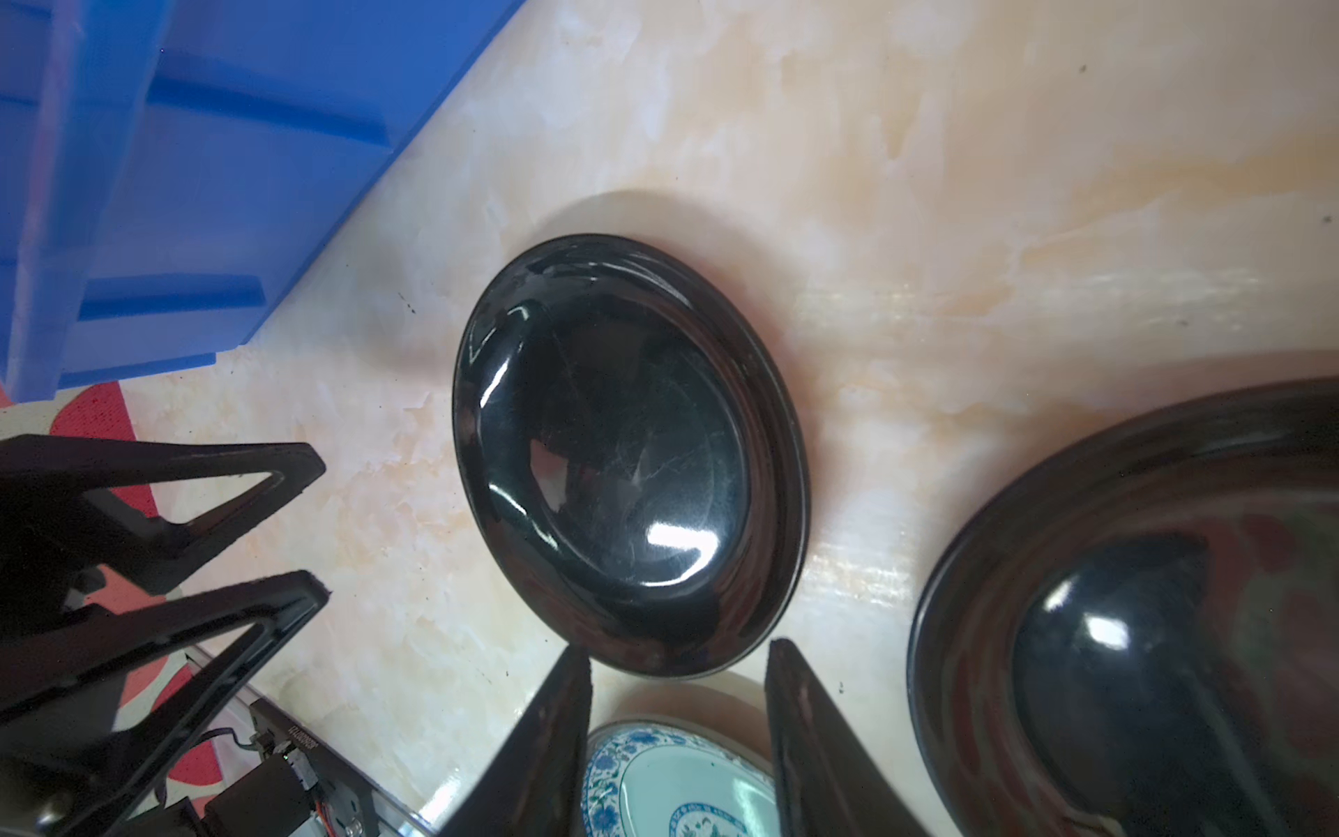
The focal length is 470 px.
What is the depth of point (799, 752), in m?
0.072
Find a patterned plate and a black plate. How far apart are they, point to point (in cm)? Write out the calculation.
Patterned plate: pixel (667, 782), depth ≈ 20.4 cm
Black plate: pixel (630, 448), depth ≈ 16.6 cm
Offset in the image plane ≈ 14.1 cm
Depth offset = 20.4 − 16.6 = 3.8 cm
Distance = √(offset in the image plane² + depth offset²) = √(14.1² + 3.8²) = 14.6 cm
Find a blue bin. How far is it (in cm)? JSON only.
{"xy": [202, 126], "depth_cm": 14.0}
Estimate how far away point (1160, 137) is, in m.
0.096
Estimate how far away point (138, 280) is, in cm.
19.8
